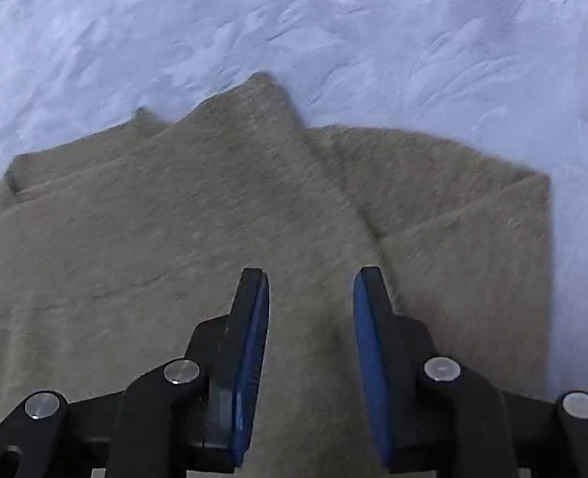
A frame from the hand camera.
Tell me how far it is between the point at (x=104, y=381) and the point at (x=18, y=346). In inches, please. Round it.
Best guess: 3 inches.
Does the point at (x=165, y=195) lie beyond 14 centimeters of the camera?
yes
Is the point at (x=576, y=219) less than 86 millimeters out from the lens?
no
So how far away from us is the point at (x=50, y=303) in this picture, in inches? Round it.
Depth: 10 inches.
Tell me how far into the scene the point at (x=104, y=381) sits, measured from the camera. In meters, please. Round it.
Roughly 0.22 meters from the viewpoint.
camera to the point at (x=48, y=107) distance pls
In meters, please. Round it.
That's 0.29 meters.
